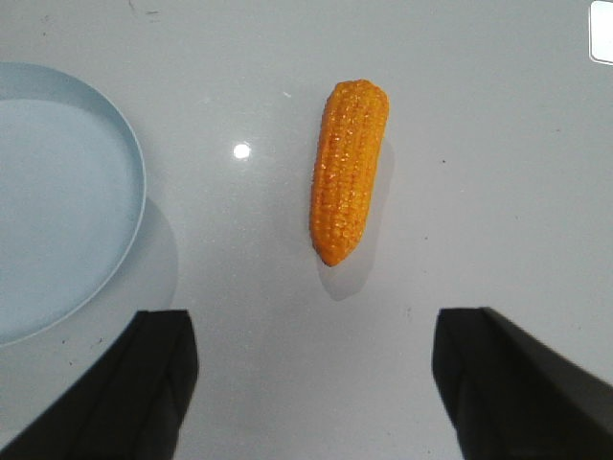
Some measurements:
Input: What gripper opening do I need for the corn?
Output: 4.0 cm
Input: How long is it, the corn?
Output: 13.5 cm
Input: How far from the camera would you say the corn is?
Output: 32.6 cm
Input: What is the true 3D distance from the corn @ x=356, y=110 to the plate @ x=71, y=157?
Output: 21.7 cm
